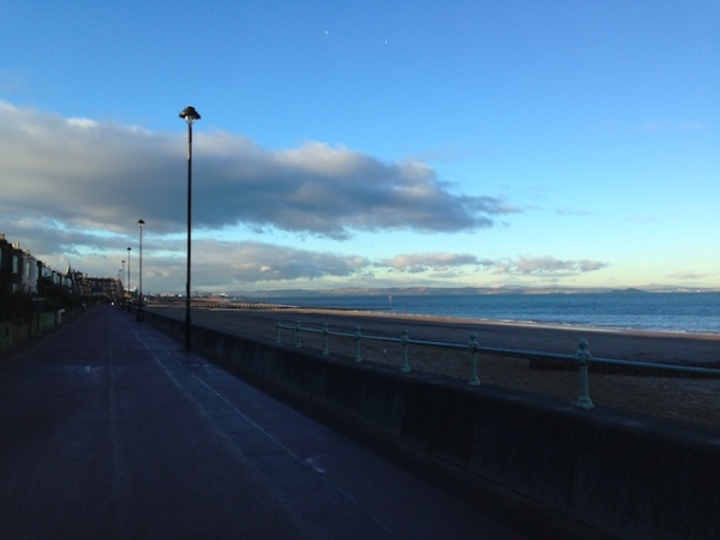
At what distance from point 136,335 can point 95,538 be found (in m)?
35.4

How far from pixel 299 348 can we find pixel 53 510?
10.3 metres

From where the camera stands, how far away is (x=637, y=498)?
16.9ft

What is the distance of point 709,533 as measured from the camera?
14.7ft

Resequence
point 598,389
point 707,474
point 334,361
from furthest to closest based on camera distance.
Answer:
point 598,389 → point 334,361 → point 707,474

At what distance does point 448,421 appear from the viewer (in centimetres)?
819

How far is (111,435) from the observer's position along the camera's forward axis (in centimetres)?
984

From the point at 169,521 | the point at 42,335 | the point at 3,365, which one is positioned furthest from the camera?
the point at 42,335

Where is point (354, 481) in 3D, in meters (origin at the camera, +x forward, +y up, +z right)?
(7.20, -2.29, -0.06)

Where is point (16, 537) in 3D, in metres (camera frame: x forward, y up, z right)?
(5.46, -2.19, -2.82)

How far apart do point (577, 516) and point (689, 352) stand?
94.7 ft

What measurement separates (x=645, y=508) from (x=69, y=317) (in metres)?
70.2

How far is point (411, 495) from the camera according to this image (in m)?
6.68

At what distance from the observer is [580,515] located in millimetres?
5708

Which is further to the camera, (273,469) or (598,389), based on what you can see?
(598,389)

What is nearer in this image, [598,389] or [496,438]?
[496,438]

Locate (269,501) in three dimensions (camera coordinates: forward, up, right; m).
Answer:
(6.48, -2.24, -0.88)

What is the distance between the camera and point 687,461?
190 inches

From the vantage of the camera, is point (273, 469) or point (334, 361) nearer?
point (273, 469)

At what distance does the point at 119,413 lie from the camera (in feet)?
38.6

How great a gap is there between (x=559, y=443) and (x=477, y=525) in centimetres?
110

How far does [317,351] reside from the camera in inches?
644

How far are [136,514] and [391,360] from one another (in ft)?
56.5
